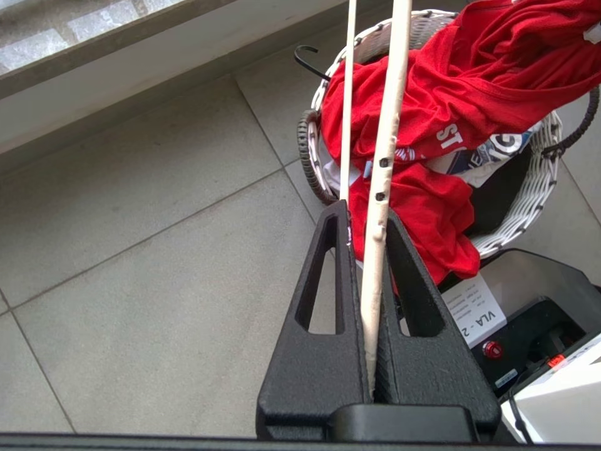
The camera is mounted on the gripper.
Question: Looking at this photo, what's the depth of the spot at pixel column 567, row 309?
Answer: 65.4 centimetres

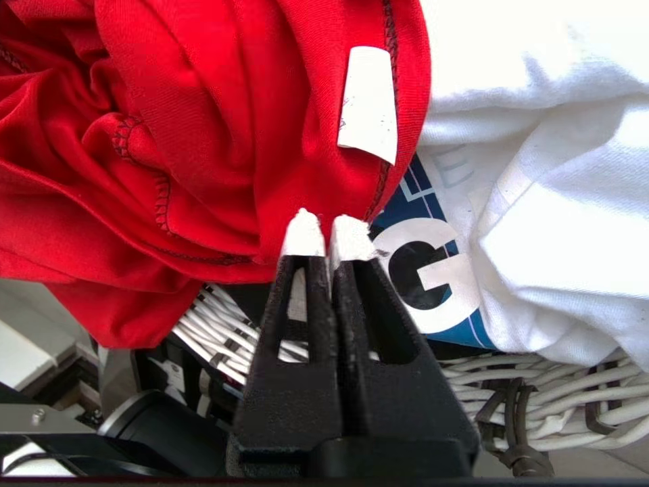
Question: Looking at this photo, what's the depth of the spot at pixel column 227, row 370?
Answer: 27.7 centimetres

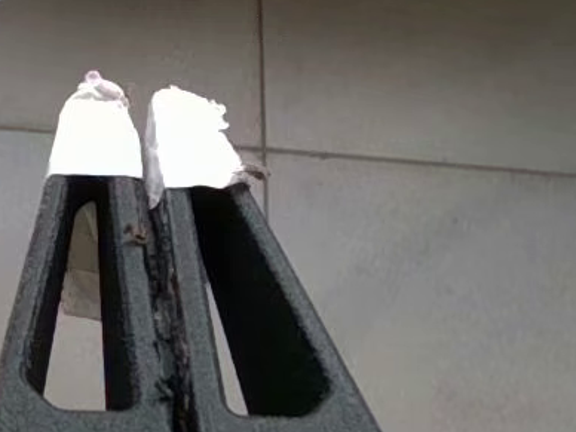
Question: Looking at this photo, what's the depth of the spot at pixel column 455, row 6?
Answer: 89.5 centimetres

